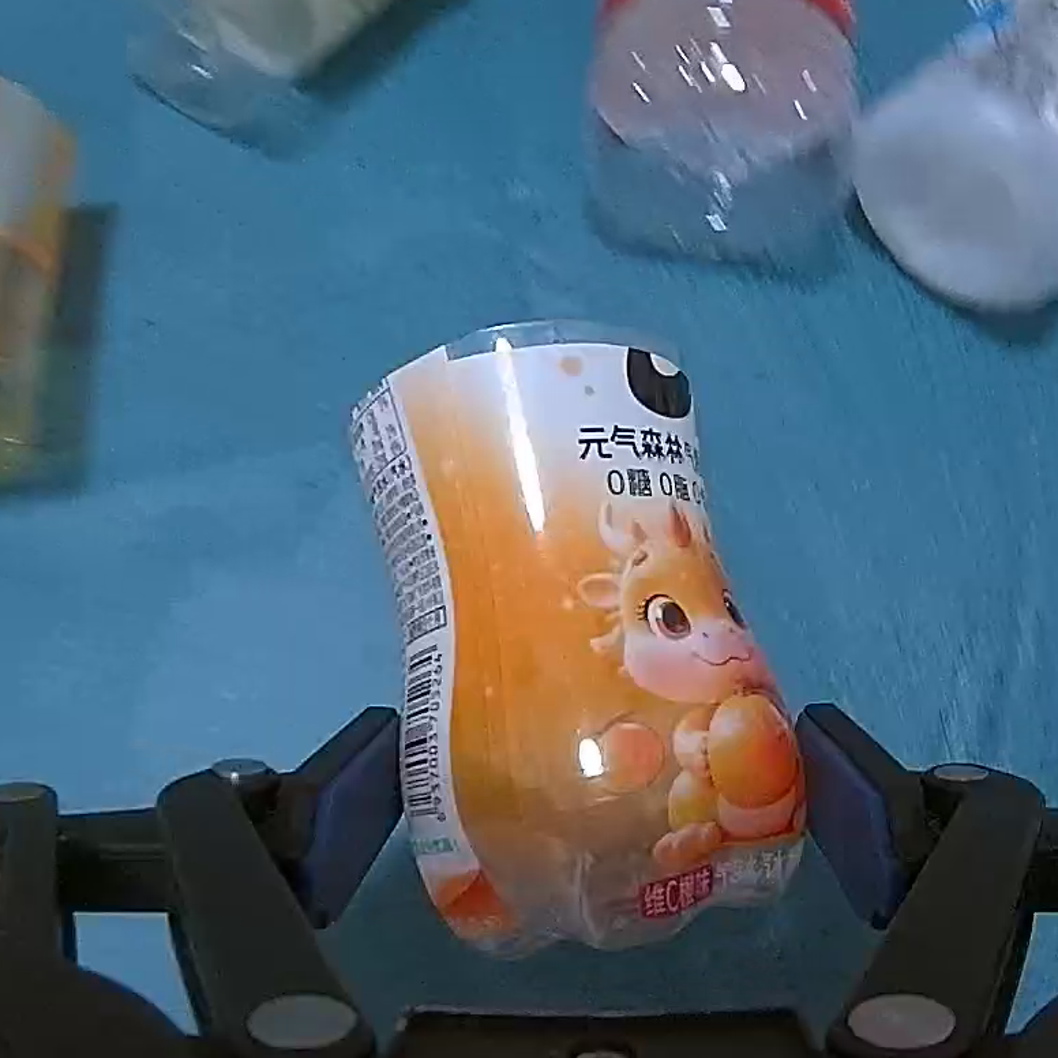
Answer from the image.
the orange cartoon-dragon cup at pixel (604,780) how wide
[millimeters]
~46 mm
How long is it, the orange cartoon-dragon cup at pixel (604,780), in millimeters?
~85 mm
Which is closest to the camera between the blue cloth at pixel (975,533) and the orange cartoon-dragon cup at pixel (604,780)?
the orange cartoon-dragon cup
